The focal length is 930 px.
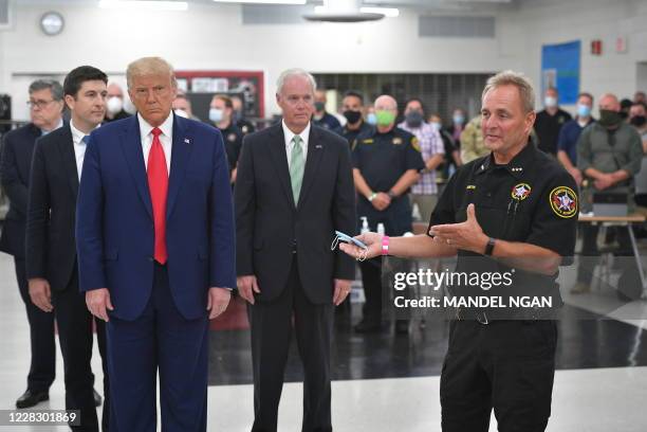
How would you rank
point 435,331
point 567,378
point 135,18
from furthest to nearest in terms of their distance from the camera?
point 135,18
point 435,331
point 567,378

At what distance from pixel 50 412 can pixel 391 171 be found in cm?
324

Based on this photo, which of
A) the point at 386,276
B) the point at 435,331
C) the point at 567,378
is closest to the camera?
the point at 386,276

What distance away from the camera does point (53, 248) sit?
12.8ft

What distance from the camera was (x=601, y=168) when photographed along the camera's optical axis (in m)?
8.38

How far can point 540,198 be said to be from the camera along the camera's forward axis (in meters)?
2.62

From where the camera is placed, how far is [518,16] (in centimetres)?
1811

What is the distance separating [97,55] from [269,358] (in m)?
13.3

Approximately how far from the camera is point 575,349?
20.4 feet

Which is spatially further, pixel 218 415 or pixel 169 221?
pixel 218 415

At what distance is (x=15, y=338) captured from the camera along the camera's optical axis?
6.54 m

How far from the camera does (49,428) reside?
4.40 m

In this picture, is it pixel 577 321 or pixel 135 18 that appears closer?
pixel 577 321

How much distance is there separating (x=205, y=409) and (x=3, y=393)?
2.05m

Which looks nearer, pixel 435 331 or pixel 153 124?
pixel 153 124

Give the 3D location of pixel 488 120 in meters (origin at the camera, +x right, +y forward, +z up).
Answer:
(0.48, 2.70, 0.28)

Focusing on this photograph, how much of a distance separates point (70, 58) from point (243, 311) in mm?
10049

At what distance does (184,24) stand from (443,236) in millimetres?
14635

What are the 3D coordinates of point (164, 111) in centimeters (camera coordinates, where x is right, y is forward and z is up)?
(-56, 324, 36)

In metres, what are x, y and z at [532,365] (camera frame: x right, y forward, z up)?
(0.60, 2.67, -0.43)

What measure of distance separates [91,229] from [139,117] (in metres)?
0.43

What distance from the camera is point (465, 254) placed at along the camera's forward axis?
2.73m

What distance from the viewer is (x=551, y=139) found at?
39.6ft
